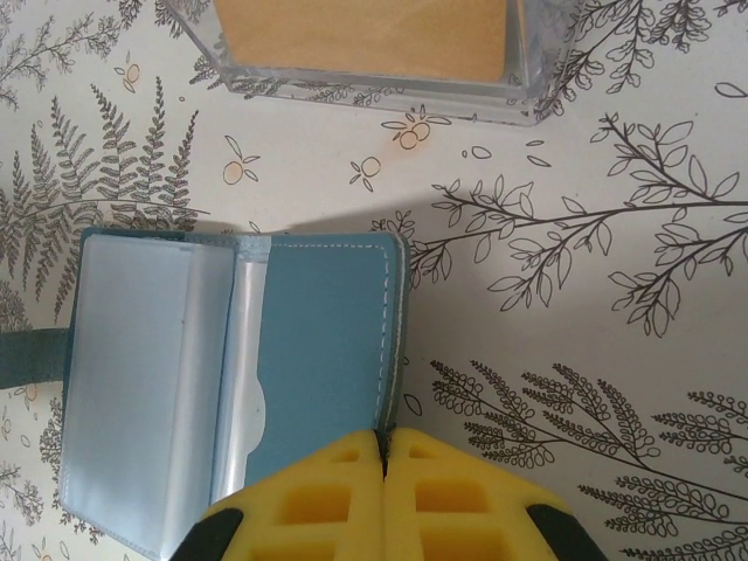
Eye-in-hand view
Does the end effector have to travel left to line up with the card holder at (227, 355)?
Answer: Yes
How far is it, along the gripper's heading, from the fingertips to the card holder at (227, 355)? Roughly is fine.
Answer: About 5 centimeters
